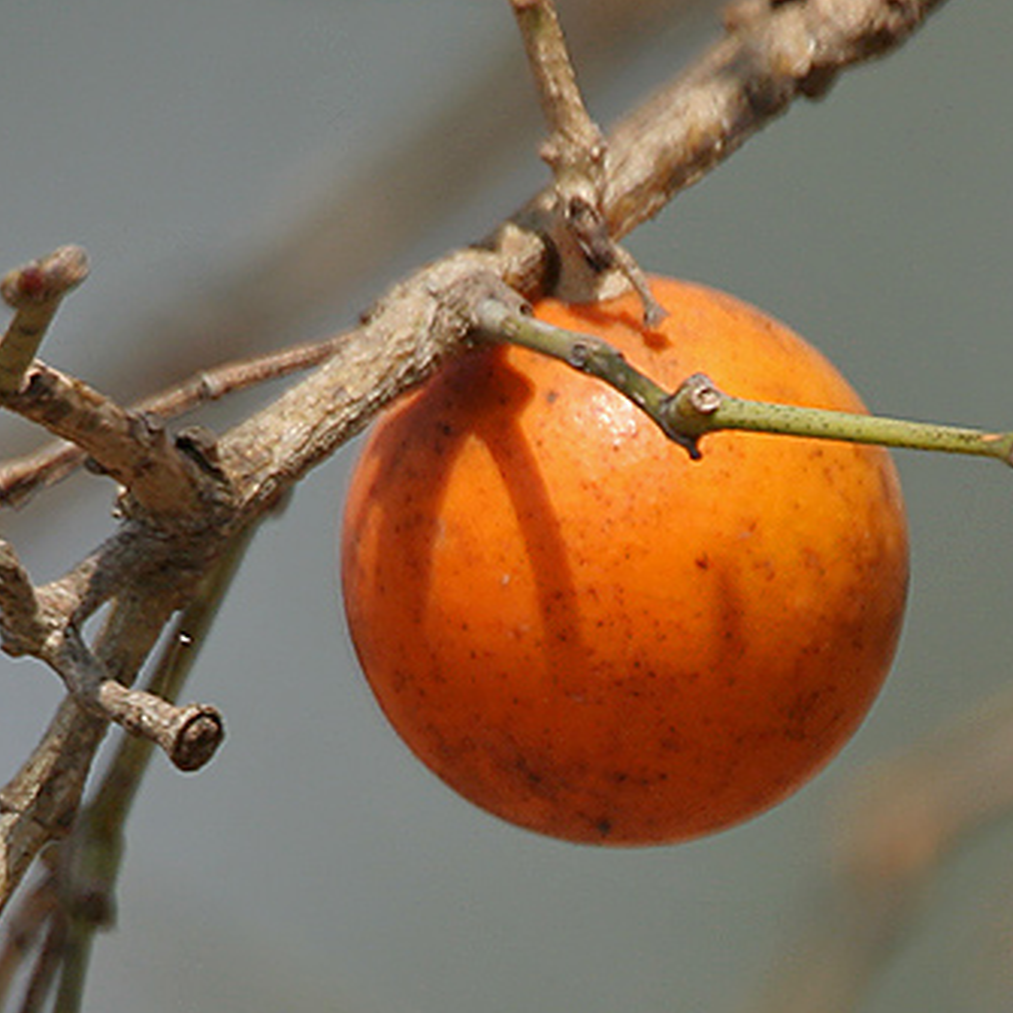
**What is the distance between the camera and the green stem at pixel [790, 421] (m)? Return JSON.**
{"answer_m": 0.196}

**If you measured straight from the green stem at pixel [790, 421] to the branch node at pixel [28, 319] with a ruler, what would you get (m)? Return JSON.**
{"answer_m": 0.043}

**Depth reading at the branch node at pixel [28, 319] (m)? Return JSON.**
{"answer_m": 0.186}

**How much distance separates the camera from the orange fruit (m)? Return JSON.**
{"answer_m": 0.224}

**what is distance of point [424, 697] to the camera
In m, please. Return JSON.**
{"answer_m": 0.231}

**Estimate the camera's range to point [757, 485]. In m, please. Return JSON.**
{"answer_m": 0.226}

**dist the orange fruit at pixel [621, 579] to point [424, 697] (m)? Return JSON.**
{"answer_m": 0.017}

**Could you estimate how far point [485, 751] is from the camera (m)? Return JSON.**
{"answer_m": 0.230}

